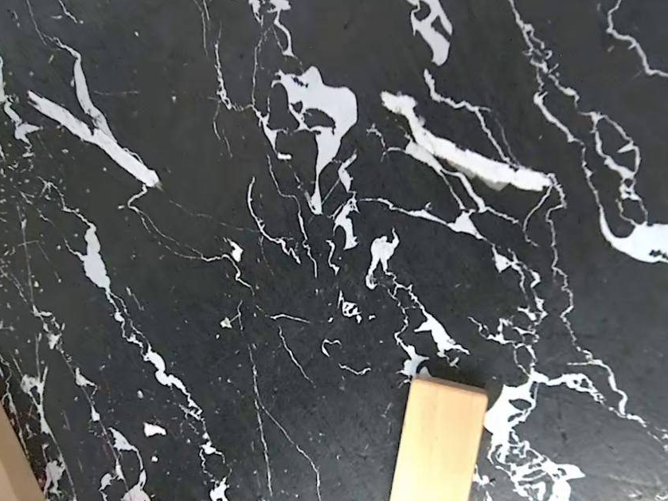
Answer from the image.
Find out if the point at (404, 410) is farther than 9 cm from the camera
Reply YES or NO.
YES.

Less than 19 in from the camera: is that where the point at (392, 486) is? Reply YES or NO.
YES.

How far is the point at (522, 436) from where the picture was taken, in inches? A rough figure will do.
8 in.

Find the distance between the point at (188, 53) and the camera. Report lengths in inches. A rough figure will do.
10 in.

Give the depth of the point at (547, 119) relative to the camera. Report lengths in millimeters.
211 mm.

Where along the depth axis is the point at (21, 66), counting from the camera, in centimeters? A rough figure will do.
27 cm.

